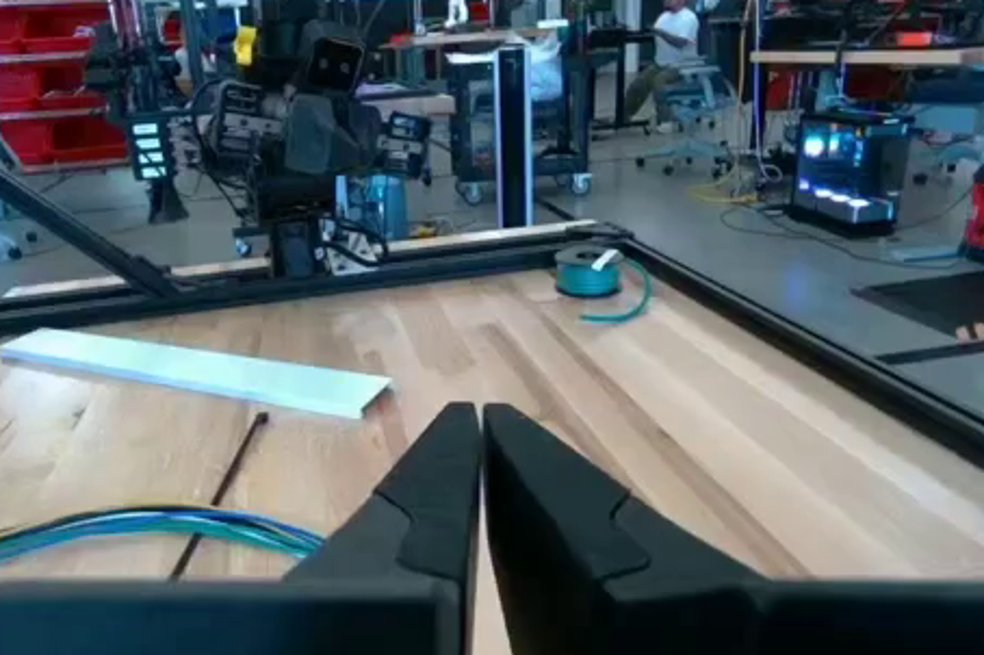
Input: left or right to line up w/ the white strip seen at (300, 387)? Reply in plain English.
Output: For alignment with the white strip seen at (300, 387), the direction of travel is left.
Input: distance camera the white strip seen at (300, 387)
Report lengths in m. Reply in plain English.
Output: The distance between the lens and the white strip seen at (300, 387) is 0.533 m.
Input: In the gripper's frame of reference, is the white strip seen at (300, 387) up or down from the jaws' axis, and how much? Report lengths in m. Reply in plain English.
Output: The TCP, moving up or down in gripper coordinates to center on the white strip seen at (300, 387), needs to go 0.176 m down.
